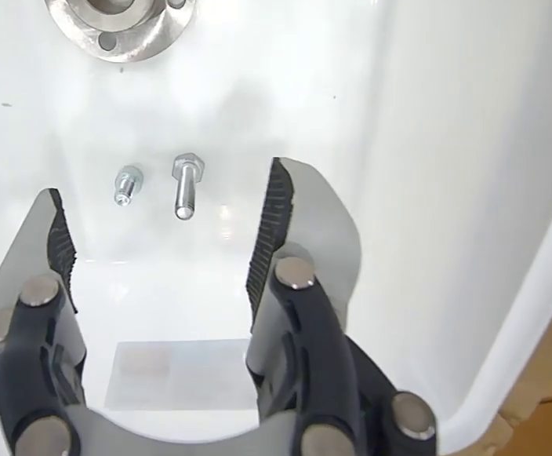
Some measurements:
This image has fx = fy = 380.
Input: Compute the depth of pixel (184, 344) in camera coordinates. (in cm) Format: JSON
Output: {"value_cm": 16.3}
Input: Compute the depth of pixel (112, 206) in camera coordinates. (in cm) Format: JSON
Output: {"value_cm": 17.5}
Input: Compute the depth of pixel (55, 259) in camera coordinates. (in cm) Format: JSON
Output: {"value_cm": 9.1}
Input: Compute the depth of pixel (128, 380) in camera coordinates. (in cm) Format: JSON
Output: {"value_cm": 14.7}
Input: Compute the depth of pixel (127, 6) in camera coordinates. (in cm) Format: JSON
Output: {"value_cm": 11.0}
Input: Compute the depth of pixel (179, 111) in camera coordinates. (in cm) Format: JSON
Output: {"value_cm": 15.3}
